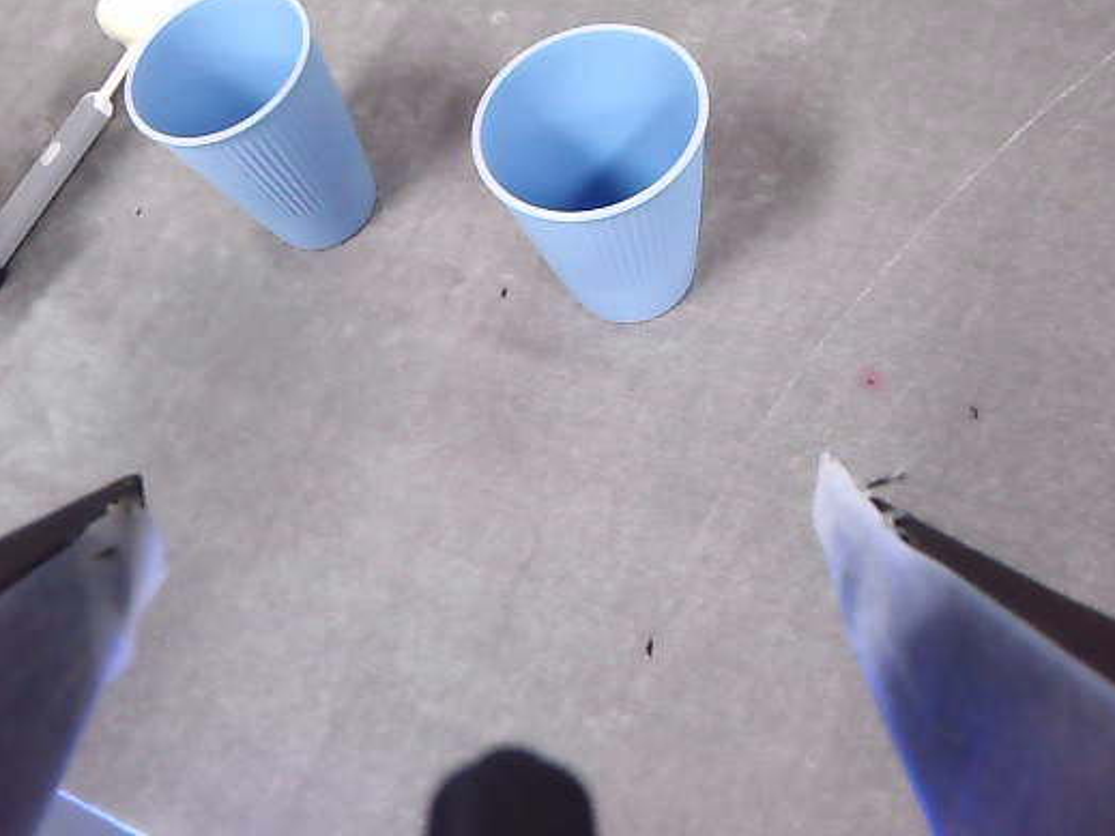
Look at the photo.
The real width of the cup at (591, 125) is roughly 0.079 meters.
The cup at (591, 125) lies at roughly 0.389 meters from the camera.
